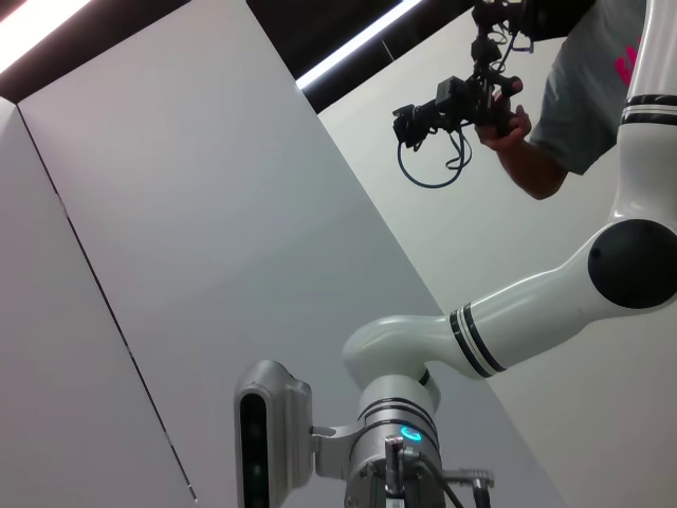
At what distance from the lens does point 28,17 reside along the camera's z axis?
283.9 cm

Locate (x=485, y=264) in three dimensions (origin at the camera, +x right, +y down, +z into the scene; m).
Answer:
(0.641, 0.028, 2.690)

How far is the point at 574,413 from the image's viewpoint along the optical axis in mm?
2459

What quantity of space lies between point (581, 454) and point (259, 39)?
204.7cm

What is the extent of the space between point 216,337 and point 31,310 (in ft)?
0.772

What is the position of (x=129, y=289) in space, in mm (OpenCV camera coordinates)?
(-291, 46, 934)

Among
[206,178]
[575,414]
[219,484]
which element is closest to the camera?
[219,484]

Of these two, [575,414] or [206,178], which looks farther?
[575,414]

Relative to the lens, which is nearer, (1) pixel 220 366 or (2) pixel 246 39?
(1) pixel 220 366

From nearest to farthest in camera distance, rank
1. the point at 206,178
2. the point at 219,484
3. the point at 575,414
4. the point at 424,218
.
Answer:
the point at 219,484 → the point at 206,178 → the point at 575,414 → the point at 424,218

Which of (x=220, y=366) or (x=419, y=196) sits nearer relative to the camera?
(x=220, y=366)

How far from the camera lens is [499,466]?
79.4 cm

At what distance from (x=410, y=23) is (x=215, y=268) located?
387.7cm

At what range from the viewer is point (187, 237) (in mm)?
942

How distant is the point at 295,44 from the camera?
405.0 centimetres

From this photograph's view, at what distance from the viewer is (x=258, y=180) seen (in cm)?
94.9

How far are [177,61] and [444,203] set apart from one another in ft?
6.371

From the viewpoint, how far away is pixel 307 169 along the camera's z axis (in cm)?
94.1

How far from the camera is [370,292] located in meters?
0.876

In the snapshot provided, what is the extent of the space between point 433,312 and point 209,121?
44.7 centimetres

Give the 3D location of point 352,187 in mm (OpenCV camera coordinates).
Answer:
(31, -100, 923)

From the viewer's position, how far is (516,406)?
2502 millimetres

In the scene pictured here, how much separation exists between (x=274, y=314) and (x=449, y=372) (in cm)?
24.7
